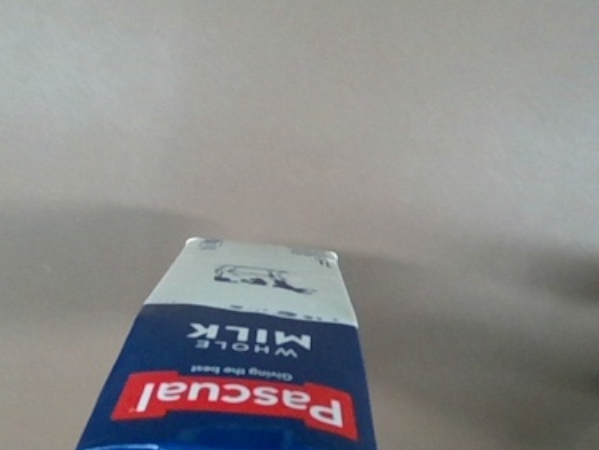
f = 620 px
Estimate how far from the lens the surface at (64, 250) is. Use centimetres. 44.6 centimetres
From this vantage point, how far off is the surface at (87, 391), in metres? 0.460 metres
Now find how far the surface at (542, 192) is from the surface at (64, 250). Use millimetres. 348 millimetres
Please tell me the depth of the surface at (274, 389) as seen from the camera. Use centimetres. 15.4 centimetres
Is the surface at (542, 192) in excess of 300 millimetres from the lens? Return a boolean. true
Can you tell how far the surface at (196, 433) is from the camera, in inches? 5.3 inches
